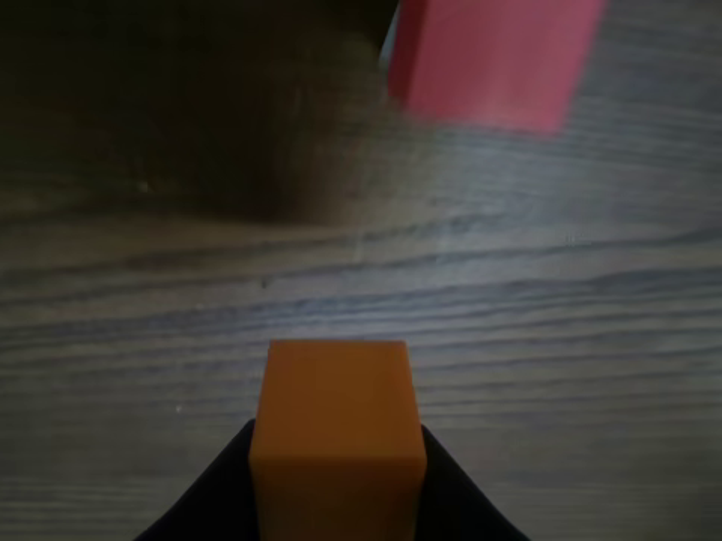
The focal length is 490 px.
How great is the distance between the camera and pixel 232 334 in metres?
0.158

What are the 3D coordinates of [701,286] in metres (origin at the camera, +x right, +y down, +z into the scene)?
(0.112, 0.005, 0.168)

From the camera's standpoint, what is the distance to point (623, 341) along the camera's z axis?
0.578ft

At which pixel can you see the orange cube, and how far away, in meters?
[337, 414], 0.077 meters

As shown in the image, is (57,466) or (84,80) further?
(57,466)

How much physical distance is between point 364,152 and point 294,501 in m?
0.091

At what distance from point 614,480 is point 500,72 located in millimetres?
202

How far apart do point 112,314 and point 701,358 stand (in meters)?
0.206

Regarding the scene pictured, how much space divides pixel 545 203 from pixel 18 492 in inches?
8.80

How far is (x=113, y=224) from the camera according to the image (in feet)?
0.446

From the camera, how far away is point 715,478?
0.219 metres

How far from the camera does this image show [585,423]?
19.5cm

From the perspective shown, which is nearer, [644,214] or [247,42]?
[247,42]

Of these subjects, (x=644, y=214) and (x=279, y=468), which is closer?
(x=279, y=468)

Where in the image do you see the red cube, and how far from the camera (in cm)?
[491,62], 7.5 cm

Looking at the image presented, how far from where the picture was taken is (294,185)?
0.136m

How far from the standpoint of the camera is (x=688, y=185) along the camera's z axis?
0.149m

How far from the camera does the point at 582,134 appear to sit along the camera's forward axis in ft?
0.453

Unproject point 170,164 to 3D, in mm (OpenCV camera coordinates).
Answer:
(-52, -29, 130)
